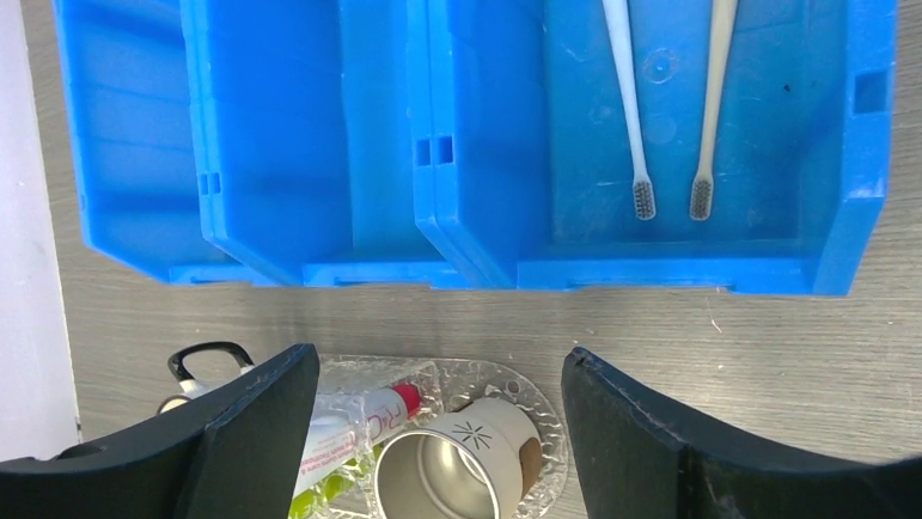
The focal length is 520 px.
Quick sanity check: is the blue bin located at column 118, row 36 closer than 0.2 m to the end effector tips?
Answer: No.
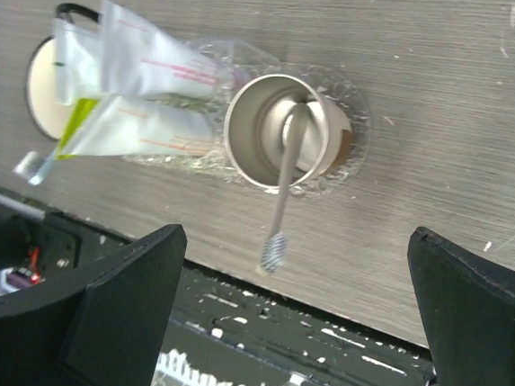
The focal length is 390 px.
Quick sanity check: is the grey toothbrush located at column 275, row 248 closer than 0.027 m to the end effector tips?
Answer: No.
